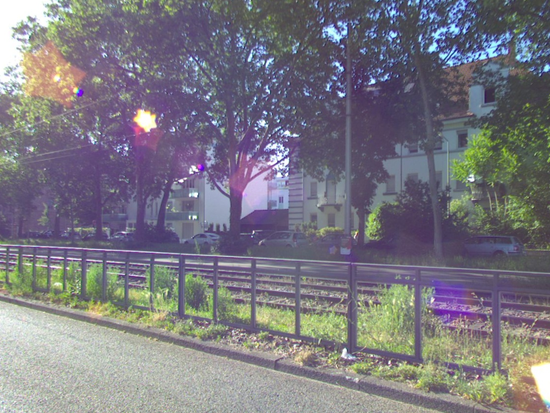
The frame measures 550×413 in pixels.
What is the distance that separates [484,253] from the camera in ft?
76.4

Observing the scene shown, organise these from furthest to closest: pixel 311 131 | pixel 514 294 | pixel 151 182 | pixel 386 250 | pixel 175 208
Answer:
pixel 175 208 > pixel 151 182 > pixel 311 131 > pixel 386 250 > pixel 514 294

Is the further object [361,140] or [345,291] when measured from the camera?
[361,140]

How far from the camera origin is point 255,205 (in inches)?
2774

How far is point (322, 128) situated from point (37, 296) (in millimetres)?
24021

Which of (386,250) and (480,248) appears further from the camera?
(480,248)

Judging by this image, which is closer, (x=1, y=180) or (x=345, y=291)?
(x=345, y=291)

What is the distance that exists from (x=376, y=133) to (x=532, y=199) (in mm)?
13043

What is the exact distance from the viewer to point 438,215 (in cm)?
2137

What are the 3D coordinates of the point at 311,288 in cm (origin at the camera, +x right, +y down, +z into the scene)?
(93, 202, 1236)

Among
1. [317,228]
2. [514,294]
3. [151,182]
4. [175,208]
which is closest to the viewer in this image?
[514,294]

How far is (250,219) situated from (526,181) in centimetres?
3049

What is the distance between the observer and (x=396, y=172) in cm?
4504

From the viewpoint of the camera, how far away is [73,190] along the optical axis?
49550mm

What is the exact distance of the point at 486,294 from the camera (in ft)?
36.7

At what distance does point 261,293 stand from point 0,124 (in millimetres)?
53018

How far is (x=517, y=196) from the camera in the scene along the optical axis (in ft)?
111

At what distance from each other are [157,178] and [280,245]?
37.3ft

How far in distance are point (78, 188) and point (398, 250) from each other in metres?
38.0

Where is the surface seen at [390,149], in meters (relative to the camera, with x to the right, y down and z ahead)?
(7.23, -3.45, 30.41)

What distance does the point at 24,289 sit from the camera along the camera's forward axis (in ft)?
33.0

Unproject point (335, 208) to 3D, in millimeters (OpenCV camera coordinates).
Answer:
(6163, 245, 49418)

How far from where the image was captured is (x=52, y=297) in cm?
915
